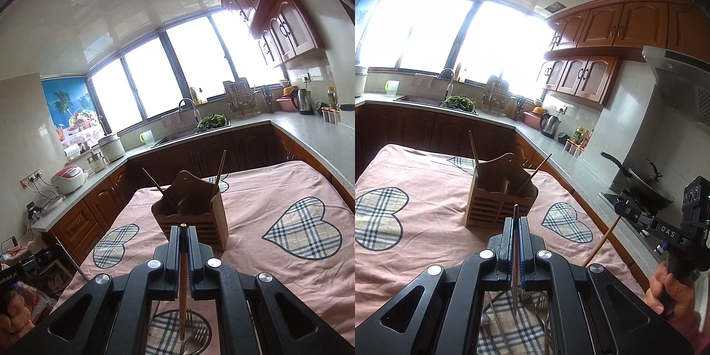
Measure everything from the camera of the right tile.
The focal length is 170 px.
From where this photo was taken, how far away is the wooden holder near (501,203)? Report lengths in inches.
14.7 inches
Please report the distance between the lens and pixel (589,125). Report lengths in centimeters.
148.0 centimeters
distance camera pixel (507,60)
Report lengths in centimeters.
176.6 centimeters
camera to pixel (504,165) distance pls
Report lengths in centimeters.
39.7 centimeters
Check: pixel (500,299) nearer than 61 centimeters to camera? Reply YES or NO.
YES
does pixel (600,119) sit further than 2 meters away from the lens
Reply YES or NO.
NO
